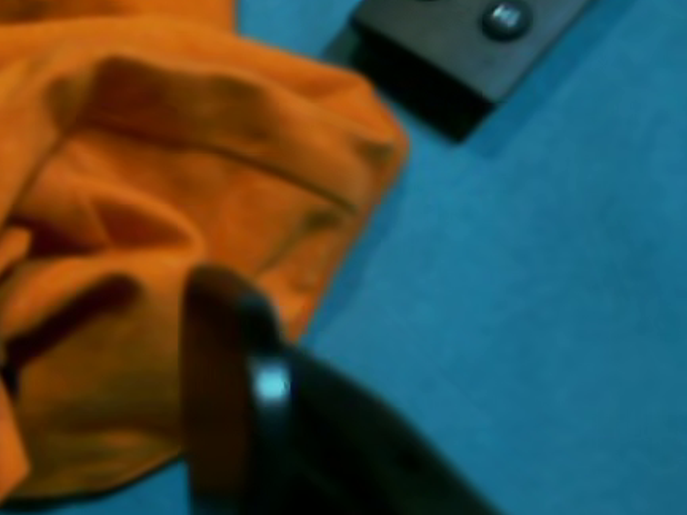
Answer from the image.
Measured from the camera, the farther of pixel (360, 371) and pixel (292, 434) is pixel (360, 371).
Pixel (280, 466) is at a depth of 0.084 m.
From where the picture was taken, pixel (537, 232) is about 0.204 m away.
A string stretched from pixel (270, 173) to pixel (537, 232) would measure 0.059 m.
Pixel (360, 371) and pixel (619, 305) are 0.052 m apart.
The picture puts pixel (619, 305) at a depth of 0.199 m.
